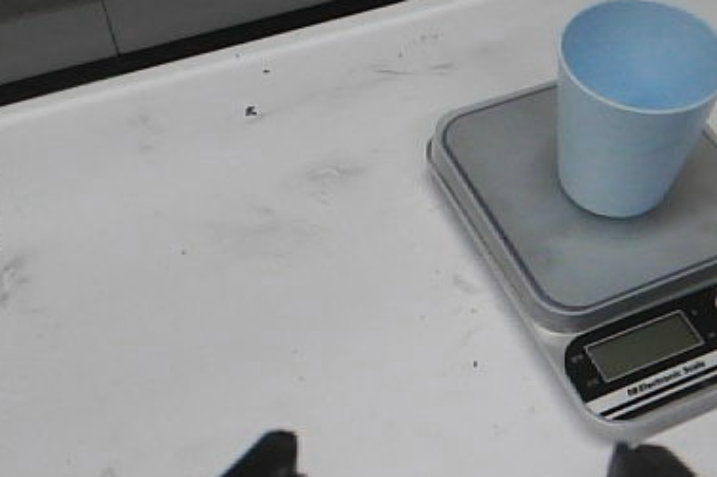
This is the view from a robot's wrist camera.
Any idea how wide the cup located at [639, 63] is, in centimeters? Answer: 6.5cm
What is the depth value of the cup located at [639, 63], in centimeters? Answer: 45.0cm
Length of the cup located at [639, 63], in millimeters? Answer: 99mm
